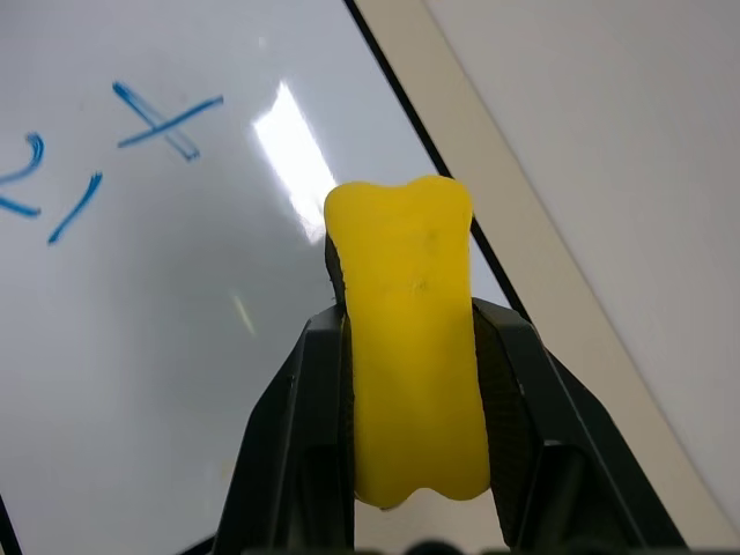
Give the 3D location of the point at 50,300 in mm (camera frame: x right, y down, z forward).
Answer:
(-109, 8, 157)

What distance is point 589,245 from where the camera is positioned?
0.191m

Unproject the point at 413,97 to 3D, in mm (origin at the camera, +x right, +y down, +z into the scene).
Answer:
(21, -76, 193)

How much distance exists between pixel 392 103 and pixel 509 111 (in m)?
0.055

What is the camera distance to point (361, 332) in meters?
0.085

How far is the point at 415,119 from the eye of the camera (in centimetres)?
19.2

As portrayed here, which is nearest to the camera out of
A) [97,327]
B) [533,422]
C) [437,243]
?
[533,422]

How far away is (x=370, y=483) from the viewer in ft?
0.255

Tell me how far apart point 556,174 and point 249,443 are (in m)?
0.178

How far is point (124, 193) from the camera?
165 millimetres

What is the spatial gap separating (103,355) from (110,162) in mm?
70

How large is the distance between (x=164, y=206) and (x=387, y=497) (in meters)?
0.132

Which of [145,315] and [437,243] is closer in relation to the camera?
[437,243]

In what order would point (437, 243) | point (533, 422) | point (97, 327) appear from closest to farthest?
point (533, 422), point (437, 243), point (97, 327)

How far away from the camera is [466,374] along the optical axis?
0.276ft

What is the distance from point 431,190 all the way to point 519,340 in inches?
1.42

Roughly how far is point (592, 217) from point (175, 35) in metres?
0.185

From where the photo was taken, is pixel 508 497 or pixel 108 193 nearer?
pixel 508 497

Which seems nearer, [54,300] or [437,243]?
[437,243]

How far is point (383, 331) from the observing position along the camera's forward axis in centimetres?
8.5

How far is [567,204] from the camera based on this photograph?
0.193m

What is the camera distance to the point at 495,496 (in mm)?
78

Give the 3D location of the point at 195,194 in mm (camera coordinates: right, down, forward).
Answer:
(-62, -30, 166)
